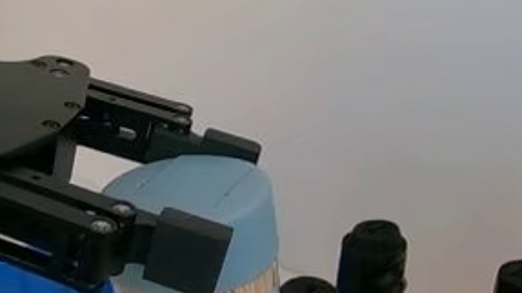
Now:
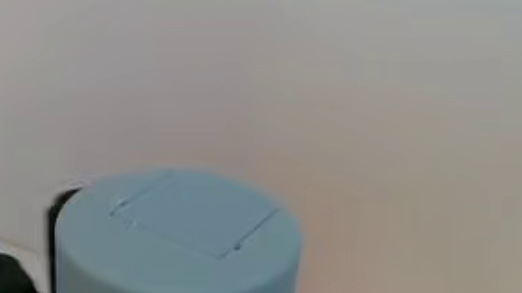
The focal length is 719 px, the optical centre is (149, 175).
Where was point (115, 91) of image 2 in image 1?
[394, 123]
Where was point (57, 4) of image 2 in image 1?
[344, 34]
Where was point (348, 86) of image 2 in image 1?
out of view
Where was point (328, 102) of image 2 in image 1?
out of view
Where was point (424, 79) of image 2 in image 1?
out of view
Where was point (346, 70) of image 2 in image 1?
out of view
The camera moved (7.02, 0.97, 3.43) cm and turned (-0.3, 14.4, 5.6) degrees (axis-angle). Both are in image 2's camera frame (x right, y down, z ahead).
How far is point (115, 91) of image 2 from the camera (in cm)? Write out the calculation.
Same point in image 1: (394, 123)
Lens distortion: small
With the camera's turn undone = (394, 123) rotated by (0.3, -14.4, -5.6) degrees = (199, 108)
Disparity in x = 199 − 115 = 84 px
Pixels from centre = 199 − 149 = 50 px
Depth = (focal length × move right − pixels from centre × move ahead) ÷ disparity = (719 × 7.02 − 50 × 3.43) ÷ 84 = (5047.38 − 171.5) ÷ 84 = 4875.88 ÷ 84 = 58.0 cm
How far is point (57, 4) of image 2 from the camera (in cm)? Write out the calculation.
Same point in image 1: (344, 34)
Lens distortion: small
With the camera's turn undone = (344, 34) rotated by (0.3, -14.4, -5.6) degrees = (145, 26)
Disparity in x = 145 − 57 = 88 px
Pixels from centre = 145 − 149 = -4 px
Depth = (focal length × move right − pixels from centre × move ahead) ÷ disparity = (719 × 7.02 − (-4) × 3.43) ÷ 88 = (5047.38 − (-13.72)) ÷ 88 = 5061.1 ÷ 88 = 57.5 cm
